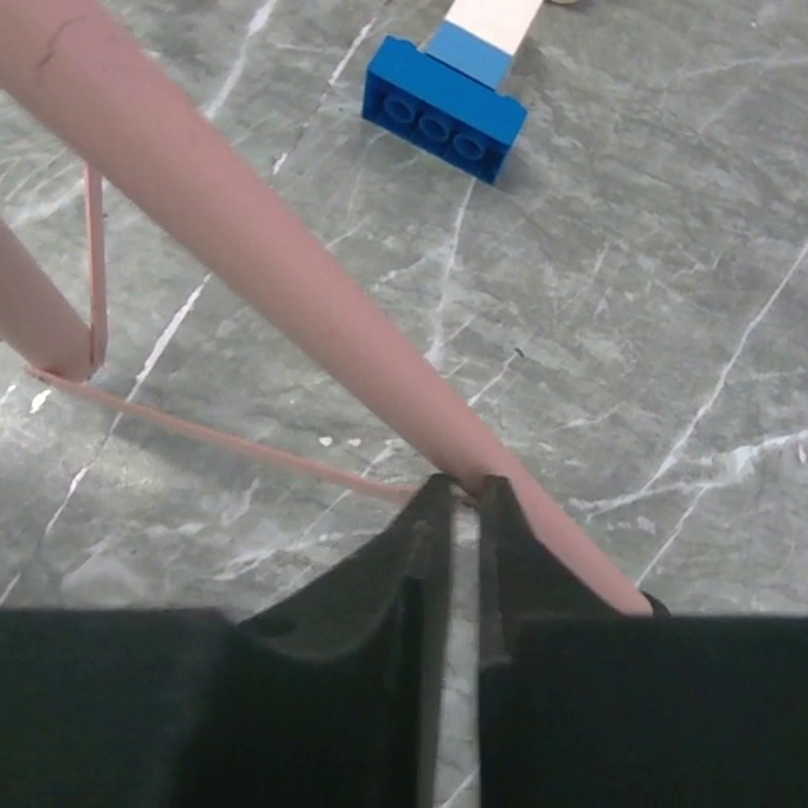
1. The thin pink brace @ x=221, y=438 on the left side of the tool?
Yes
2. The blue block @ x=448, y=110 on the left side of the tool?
Yes
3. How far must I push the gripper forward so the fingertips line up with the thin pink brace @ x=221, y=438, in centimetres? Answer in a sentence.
The thin pink brace @ x=221, y=438 lies ahead of the gripper tips, along the gripper axis, by 7.8 centimetres.
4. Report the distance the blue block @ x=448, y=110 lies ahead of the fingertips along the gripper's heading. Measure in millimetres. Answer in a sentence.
Moving straight along its axis, the tool tip reaches the level of the blue block @ x=448, y=110 after 191 millimetres.
